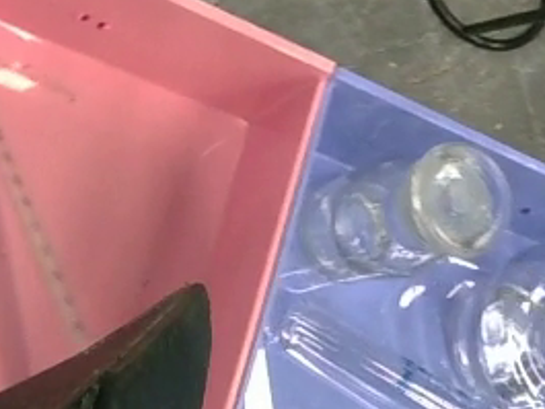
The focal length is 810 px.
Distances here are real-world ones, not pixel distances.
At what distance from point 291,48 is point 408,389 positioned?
16.1 centimetres

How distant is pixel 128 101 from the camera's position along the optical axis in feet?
1.048

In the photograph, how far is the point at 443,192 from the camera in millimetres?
259

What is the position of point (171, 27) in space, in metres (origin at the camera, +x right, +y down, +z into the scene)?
(-0.032, -0.058, 0.272)

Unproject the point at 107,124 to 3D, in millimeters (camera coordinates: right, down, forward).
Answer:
(-61, -30, 315)

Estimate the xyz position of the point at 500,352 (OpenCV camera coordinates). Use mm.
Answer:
(92, 60, 316)

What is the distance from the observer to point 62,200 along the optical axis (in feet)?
1.005

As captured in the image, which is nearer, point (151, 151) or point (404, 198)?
point (404, 198)

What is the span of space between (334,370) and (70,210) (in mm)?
121

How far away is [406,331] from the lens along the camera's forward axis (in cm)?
34.7

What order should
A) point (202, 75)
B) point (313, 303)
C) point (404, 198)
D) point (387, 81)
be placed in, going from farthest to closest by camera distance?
point (387, 81) → point (313, 303) → point (202, 75) → point (404, 198)

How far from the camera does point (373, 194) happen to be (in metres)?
0.285

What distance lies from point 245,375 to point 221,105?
120 millimetres

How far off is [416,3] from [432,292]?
13.7 centimetres

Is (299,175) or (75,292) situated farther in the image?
(75,292)

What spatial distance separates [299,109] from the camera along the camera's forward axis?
28.0cm

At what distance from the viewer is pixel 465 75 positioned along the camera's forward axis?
0.382 m

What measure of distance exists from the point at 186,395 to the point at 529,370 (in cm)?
21.4

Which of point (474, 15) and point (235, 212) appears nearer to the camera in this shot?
point (235, 212)

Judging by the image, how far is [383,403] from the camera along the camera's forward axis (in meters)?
0.339

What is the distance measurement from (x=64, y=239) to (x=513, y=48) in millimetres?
231

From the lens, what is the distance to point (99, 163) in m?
0.312

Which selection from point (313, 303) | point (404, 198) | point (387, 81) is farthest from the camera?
point (387, 81)
